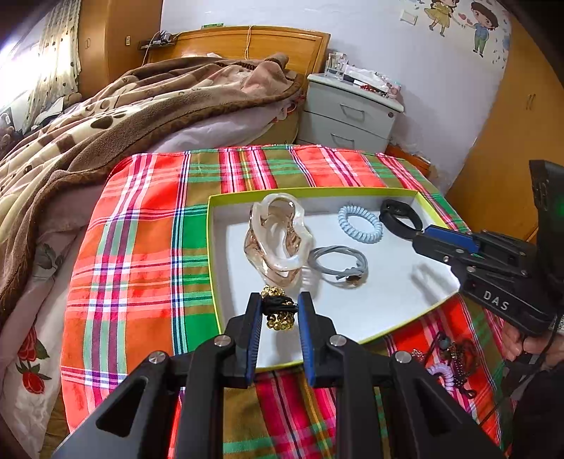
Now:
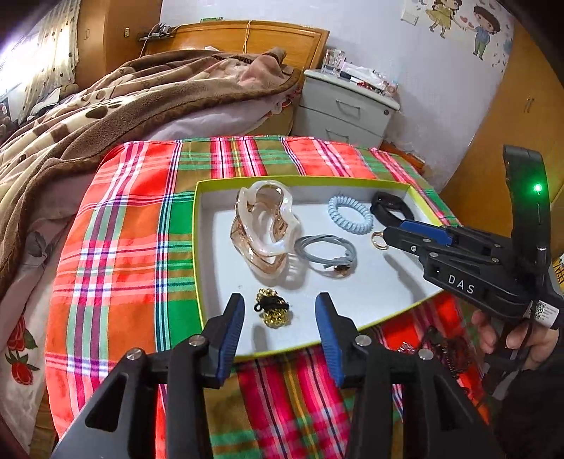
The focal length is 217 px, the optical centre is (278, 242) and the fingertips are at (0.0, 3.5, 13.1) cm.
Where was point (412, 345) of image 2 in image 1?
[421, 352]
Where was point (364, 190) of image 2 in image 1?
[373, 198]
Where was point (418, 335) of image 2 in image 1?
[428, 341]
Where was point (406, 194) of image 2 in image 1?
[414, 200]
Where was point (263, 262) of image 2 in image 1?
[277, 275]
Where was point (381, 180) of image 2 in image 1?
[389, 187]
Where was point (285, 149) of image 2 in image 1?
[293, 159]
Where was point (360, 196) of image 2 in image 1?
[368, 205]
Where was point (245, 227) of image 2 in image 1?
[259, 242]
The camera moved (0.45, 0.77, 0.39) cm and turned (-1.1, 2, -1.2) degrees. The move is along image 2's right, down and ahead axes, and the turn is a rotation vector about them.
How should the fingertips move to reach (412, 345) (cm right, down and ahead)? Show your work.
In image 1: (421, 352)
Lens distortion: too large to triangulate
Depth ≈ 15.2 cm
Right of the camera ≈ 11.9 cm
Down from the camera ≈ 9.2 cm
Offset = (right, down, depth) - fingertips = (11.9, 9.2, 15.2) - (0.0, 3.5, 13.1) = (11.9, 5.7, 2.1) cm
Between the fingers? no
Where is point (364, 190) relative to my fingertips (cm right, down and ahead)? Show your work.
In image 1: (373, 198)
Lens distortion: small
With the camera's turn undone = (373, 198) rotated by (1.1, -2, 1.2) degrees = (365, 196)
Parallax in y = 196 - 190 = 6 px, too small to triangulate
Depth ≈ 24.9 cm
Right of the camera ≈ 10.6 cm
Down from the camera ≈ -6.5 cm
Offset = (right, down, depth) - fingertips = (10.6, -6.5, 24.9) - (0.0, 3.5, 13.1) = (10.6, -10.0, 11.8) cm
Between the fingers? no
